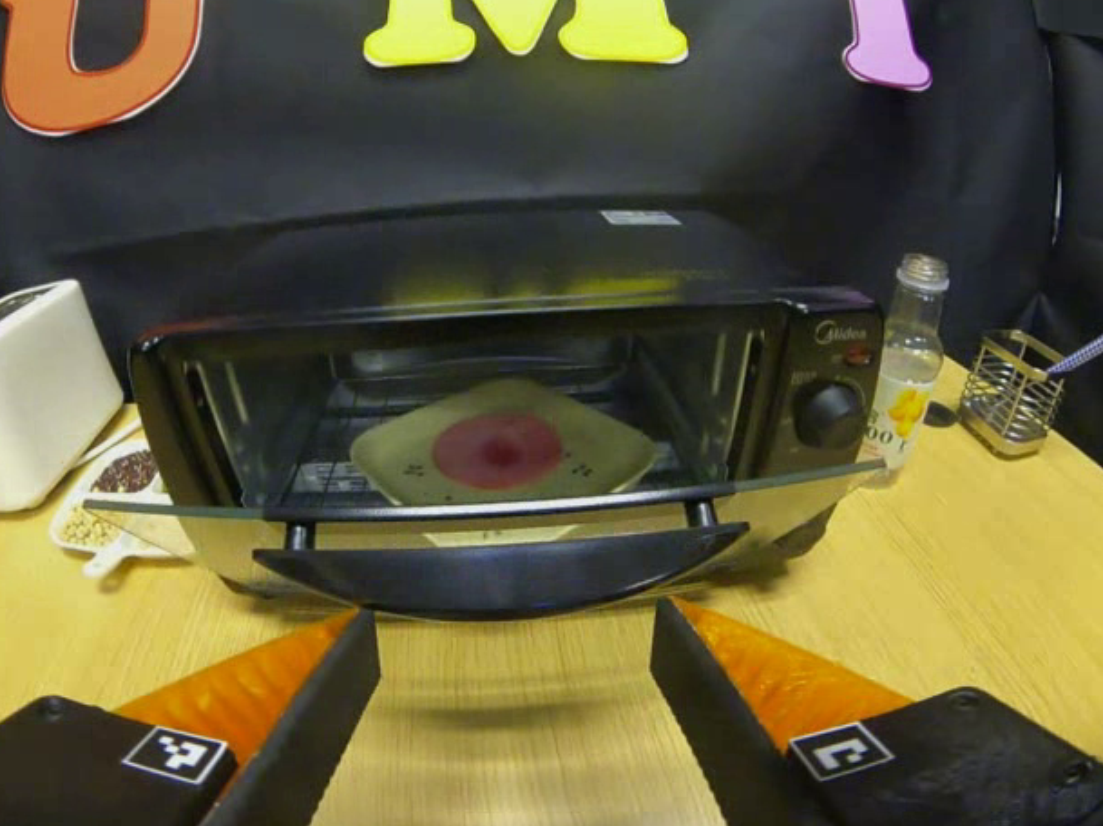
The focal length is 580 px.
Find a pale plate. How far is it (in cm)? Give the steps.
Position in the image: (598, 444)
Endpoints: (349, 449), (642, 431)
Size in pixels = √((642 − 349)² + (449 − 431)²) = 294 px
Actual size ≈ 17.2 cm
Depth = focal length × actual size / size in pixels = 580 × 17.2 / 294 = 33.9 cm
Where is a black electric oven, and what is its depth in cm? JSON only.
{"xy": [817, 345], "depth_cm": 21.3}
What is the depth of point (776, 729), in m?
0.079
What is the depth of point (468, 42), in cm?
47.3
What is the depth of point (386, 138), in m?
0.495
